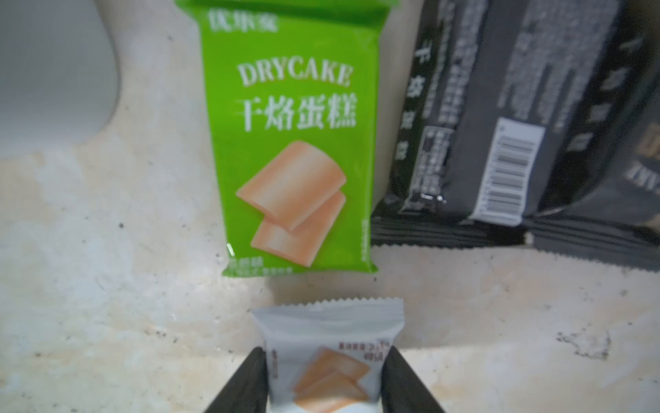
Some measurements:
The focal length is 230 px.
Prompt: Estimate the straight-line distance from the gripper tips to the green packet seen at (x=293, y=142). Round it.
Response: 0.08m

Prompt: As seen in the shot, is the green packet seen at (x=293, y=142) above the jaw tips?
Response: yes

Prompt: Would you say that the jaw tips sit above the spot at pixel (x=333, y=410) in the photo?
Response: yes

